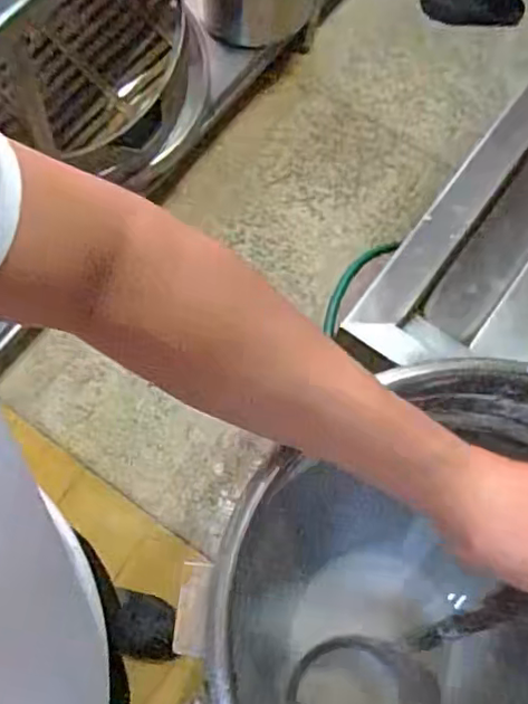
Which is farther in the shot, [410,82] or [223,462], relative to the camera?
[410,82]

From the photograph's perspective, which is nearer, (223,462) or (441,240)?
(441,240)

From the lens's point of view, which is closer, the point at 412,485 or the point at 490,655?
the point at 412,485

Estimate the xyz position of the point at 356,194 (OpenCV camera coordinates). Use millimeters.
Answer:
(235, -409, 1846)

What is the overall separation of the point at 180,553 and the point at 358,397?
114.5cm

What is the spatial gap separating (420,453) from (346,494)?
33.8 centimetres

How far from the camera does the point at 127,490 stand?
145.5cm

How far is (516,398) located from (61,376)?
3.977 feet

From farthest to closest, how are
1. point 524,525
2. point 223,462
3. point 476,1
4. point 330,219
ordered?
point 476,1 → point 330,219 → point 223,462 → point 524,525

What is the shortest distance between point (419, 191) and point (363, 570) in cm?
138.1

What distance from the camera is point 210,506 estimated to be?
1.46 m

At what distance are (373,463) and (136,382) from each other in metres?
1.22

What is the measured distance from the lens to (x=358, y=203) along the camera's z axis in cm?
184.4

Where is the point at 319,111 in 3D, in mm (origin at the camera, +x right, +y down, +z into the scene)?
(139, -644, 1887)

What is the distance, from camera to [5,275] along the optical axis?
0.35 meters

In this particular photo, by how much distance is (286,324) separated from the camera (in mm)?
377

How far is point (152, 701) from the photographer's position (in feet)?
4.22

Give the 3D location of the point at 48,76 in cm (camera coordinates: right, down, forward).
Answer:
(-44.0, -55.1, 134.6)

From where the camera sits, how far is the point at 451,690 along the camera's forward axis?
0.60 meters

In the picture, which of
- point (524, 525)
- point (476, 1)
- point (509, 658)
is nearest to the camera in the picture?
point (524, 525)

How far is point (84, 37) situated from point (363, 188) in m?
0.84

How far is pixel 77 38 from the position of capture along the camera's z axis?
129.9 cm

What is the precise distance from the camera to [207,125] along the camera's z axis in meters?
1.87
